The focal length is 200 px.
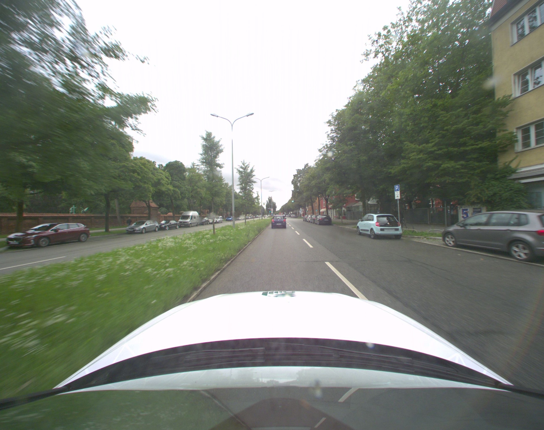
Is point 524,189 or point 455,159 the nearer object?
point 524,189

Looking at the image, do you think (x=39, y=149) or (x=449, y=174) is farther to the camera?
(x=449, y=174)

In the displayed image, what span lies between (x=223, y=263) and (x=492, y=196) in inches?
631

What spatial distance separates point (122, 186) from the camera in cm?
434

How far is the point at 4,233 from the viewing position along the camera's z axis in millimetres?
19458

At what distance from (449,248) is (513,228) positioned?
2781 mm

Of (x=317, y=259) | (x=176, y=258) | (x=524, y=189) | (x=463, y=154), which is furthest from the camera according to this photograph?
(x=463, y=154)

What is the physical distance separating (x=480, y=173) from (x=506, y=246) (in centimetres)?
918

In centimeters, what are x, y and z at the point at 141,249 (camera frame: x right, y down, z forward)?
(-516, 136, 780)

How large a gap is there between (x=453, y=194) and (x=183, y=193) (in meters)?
34.9

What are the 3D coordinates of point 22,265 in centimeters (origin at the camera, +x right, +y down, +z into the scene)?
(-953, 191, 764)

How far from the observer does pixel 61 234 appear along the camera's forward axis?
1451 cm

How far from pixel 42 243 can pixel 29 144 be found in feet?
51.3

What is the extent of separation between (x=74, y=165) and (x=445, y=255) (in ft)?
35.8

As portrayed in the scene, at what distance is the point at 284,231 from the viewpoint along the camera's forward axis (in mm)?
18636

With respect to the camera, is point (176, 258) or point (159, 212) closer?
point (176, 258)

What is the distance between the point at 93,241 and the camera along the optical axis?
17107 millimetres

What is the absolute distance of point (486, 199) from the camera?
501 inches

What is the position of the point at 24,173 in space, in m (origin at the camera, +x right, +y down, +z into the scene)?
(-4.37, -0.69, 3.54)

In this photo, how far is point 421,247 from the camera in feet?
29.3

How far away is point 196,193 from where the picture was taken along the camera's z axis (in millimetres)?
42279

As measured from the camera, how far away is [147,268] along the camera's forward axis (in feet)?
14.8

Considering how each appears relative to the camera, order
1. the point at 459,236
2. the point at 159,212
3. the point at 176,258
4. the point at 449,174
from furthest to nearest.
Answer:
the point at 159,212
the point at 449,174
the point at 459,236
the point at 176,258
